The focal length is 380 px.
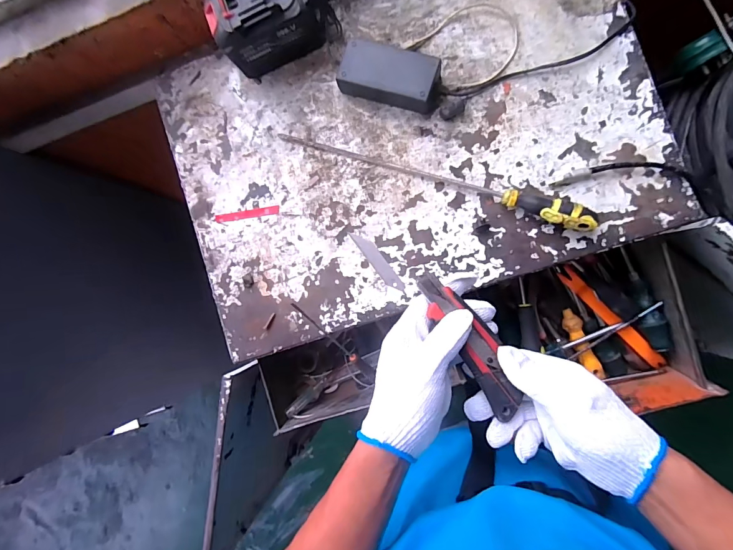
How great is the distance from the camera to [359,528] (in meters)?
0.314

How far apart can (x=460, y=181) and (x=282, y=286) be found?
0.856ft

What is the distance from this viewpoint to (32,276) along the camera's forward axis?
60.6 cm

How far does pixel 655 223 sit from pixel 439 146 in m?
0.260

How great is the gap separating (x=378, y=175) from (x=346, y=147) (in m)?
0.055

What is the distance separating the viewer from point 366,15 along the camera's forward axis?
0.478m

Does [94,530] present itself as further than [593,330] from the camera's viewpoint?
Yes

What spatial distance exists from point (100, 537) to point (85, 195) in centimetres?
145.3

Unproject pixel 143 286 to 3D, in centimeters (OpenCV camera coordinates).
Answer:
(-51.5, 2.7, 87.6)

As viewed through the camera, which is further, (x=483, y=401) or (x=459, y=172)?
(x=459, y=172)

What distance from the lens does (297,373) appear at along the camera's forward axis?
1.986 ft

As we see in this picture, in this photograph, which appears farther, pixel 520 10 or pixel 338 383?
pixel 338 383

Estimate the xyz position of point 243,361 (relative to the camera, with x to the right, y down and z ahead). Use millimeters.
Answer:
(-164, 116, 505)

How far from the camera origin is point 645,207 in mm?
430

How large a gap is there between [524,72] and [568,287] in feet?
0.948

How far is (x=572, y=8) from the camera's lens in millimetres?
442

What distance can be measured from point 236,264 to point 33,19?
377 mm

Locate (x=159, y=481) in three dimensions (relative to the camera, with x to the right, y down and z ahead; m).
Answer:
(-0.791, 0.786, 1.448)

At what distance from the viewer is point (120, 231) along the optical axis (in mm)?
811

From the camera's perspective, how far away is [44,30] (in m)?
0.457

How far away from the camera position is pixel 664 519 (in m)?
0.290

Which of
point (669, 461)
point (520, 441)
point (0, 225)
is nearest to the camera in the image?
point (669, 461)

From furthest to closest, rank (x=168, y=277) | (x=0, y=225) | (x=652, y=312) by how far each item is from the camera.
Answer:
(x=168, y=277) → (x=0, y=225) → (x=652, y=312)
